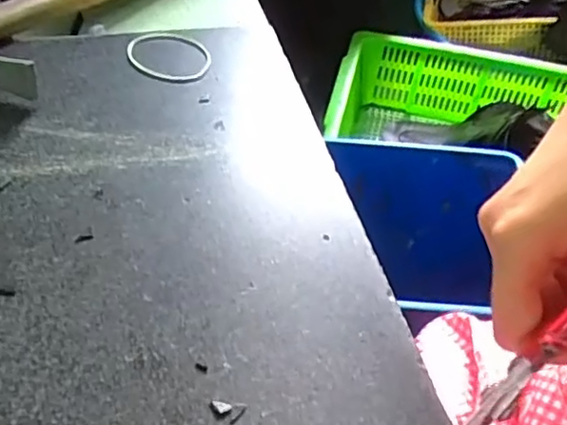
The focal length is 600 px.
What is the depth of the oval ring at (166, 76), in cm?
38.0
